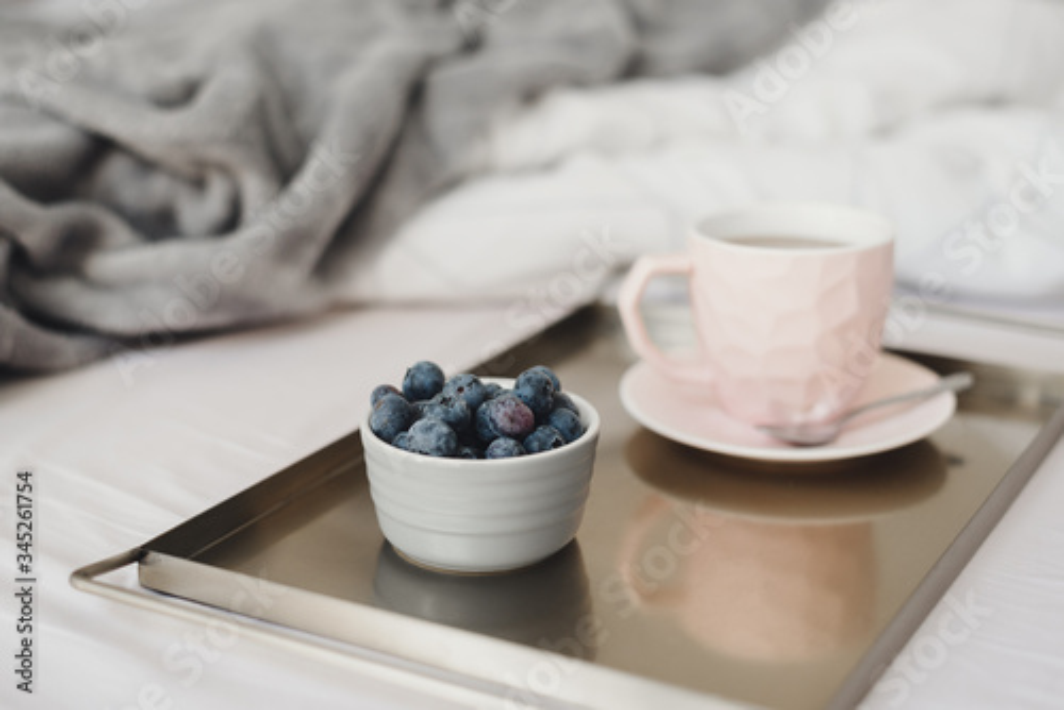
Is the white ceramic bowl's width under 36 mm? Answer yes or no. no
Tell me the actual length of the pink saucer. Measure in mm. Leave out the unit. 149
For my lab report, what is the width of the pink cup at 775,309 (mm)? Leave out the unit. 120
So how long's the pile of blueberry (mm)? Leave out the unit. 82
Which is at a greater distance from the camera, the pink saucer or the white ceramic bowl? pink saucer
Based on this photo, what's the distance between the pink saucer at 750,443 and the silver spoon at 837,424 (mm)? Leave out the unit. 40
